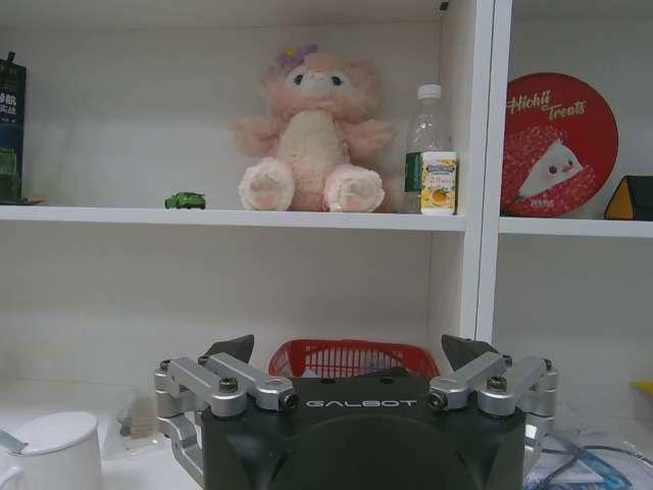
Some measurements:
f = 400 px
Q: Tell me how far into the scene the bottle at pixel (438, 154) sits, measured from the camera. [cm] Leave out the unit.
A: 50.4
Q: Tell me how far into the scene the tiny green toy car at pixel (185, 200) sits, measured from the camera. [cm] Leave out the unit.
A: 55.0
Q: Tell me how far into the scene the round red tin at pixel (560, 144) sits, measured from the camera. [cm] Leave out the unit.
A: 59.9
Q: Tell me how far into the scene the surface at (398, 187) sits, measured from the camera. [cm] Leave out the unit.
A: 62.1
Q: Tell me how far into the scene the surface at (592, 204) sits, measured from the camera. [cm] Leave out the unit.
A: 65.7
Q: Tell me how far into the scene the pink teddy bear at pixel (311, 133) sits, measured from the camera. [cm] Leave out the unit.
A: 58.7
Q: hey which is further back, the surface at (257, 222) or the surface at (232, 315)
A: surface at (232, 315)
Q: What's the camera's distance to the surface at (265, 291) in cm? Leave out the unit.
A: 74.1
